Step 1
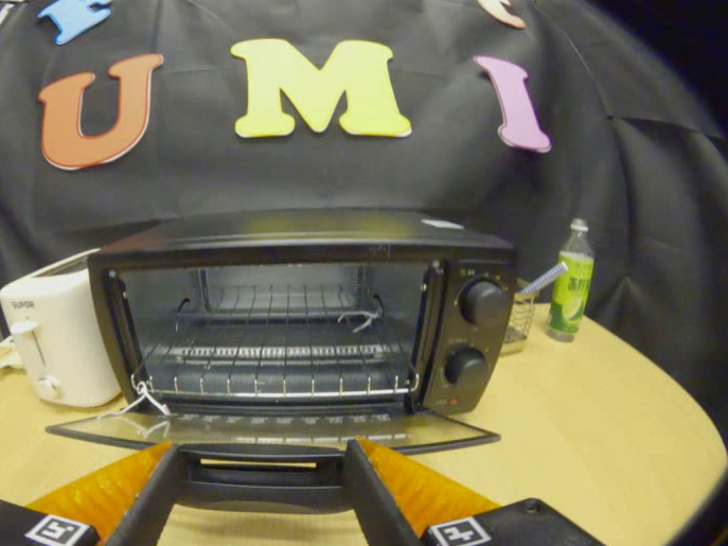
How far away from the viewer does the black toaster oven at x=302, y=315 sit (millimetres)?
424
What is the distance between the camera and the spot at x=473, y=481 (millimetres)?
212
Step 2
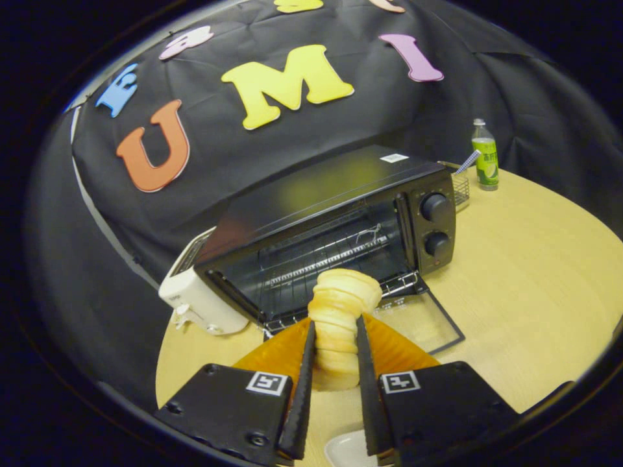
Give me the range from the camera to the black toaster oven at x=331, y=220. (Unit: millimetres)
205
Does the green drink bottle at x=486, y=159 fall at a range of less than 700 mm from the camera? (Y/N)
Y.
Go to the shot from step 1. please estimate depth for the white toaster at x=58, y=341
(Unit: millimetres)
205
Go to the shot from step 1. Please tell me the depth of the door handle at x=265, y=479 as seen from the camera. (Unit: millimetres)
121
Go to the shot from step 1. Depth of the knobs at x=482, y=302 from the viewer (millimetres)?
237
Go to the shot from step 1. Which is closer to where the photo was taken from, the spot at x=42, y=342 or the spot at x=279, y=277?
spot at x=42, y=342
